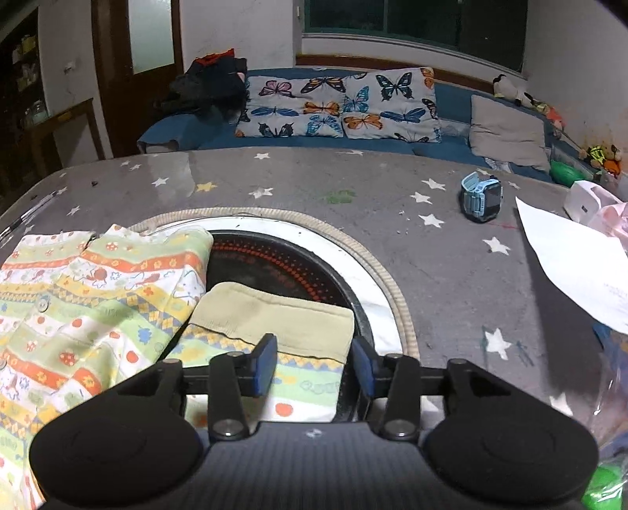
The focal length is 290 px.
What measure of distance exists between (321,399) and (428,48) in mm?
2532

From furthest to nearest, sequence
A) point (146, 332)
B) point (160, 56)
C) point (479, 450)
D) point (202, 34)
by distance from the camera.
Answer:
point (160, 56), point (202, 34), point (146, 332), point (479, 450)

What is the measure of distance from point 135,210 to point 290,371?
26.3 centimetres

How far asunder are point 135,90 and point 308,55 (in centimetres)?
143.6

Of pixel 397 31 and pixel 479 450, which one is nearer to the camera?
pixel 479 450

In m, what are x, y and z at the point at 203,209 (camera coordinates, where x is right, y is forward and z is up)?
(-0.114, 0.277, 0.065)

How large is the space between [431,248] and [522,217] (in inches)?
5.44

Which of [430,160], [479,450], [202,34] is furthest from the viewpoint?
[202,34]

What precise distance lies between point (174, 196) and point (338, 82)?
1507mm

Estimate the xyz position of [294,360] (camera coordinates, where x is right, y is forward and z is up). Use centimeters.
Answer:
(-1.2, 15.6, -4.8)

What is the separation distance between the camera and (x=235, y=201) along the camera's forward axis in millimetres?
288

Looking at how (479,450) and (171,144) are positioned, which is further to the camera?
(171,144)

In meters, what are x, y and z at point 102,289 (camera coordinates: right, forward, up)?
(-0.175, 0.192, -0.014)

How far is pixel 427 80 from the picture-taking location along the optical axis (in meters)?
1.326

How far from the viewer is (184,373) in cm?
8.3

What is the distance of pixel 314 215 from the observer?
268mm

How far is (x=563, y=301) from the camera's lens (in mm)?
182

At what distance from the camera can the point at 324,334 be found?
167 mm

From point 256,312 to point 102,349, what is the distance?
109 mm

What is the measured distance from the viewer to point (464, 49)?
1714 millimetres

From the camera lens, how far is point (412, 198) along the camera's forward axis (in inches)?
11.79

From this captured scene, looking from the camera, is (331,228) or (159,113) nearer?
(331,228)

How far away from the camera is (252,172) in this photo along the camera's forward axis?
1.117ft
